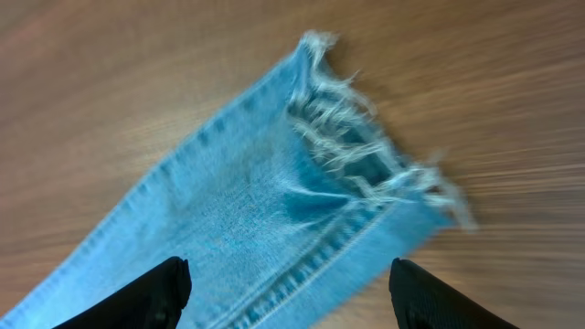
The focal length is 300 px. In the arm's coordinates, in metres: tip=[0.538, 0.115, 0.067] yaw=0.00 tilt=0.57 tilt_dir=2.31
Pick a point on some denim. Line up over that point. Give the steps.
Denim: pixel (287, 199)
Going straight down, the gripper lands at: (346, 222)
Gap right in the picture ≈ -0.037 m
Gap up in the picture ≈ 0.011 m
Picture right, in the arm's axes = (cos(yaw), sin(yaw)) = (cos(0.00), sin(0.00)) = (1.000, 0.000)
Picture up, in the arm's axes = (-sin(yaw), cos(yaw)) = (0.000, 1.000)
Move = gap right · picture right + gap up · picture up = -0.037 · (1.000, 0.000) + 0.011 · (0.000, 1.000) = (-0.037, 0.011) m
Target = tip + move = (0.538, 0.115) + (-0.037, 0.011) = (0.501, 0.126) m
Distance to move = √((-0.037)² + 0.011²) = 0.039 m
Already lined up (within 0.02 m)? 0.039 ≥ 0.02, so no
